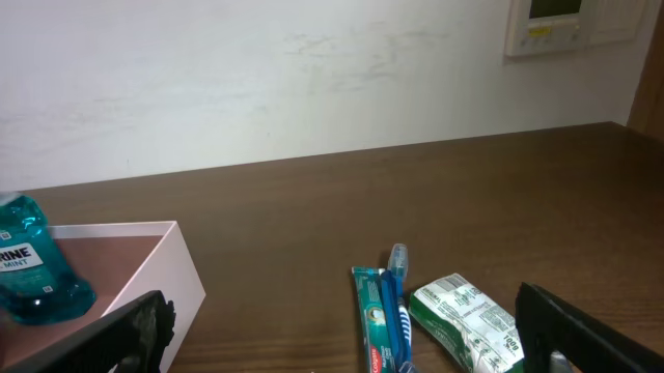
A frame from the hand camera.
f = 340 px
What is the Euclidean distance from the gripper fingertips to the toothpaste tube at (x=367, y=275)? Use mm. The toothpaste tube at (x=367, y=275) is 242mm away.
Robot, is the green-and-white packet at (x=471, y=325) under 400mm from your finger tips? Yes
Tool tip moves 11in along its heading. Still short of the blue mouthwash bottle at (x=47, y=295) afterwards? No
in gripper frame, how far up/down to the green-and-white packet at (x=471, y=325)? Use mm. The gripper should go 124mm down.
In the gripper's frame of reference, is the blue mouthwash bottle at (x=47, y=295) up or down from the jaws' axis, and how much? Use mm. Shift 151mm down.
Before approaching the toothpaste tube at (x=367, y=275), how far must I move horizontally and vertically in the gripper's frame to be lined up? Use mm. It's 36mm right and 144mm down.
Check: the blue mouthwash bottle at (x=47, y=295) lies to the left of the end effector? Yes
